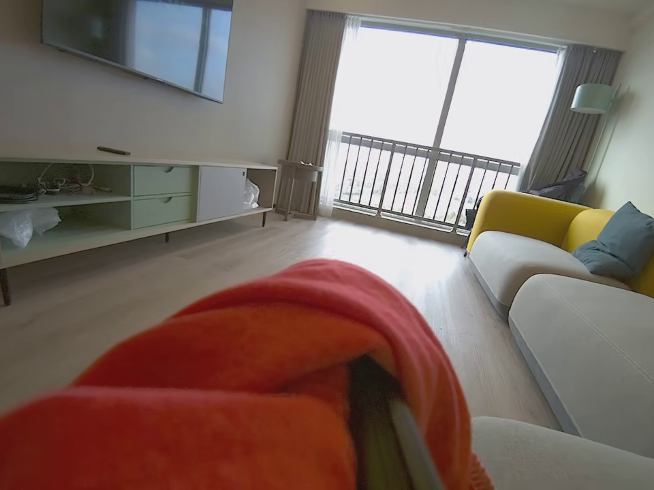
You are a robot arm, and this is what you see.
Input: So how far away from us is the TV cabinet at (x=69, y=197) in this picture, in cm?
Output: 120.9 cm
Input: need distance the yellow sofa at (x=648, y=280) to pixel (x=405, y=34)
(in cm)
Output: 285.7 cm
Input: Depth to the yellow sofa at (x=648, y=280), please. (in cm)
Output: 132.0 cm
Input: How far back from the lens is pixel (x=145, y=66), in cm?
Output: 158.9 cm
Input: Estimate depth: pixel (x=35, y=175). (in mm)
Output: 1221 mm
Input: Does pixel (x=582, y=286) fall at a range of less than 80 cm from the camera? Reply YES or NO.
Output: NO
